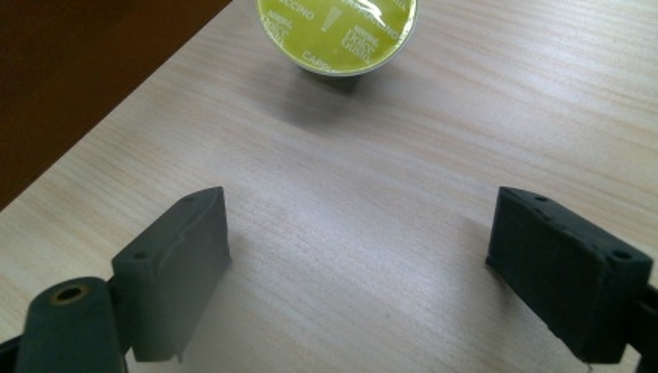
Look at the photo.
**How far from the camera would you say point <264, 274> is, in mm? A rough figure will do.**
100

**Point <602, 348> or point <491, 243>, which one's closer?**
point <602, 348>

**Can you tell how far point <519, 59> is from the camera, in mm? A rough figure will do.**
140

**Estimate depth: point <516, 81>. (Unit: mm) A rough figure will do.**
135

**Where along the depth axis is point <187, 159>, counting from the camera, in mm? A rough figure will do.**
119

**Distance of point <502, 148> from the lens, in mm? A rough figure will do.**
120

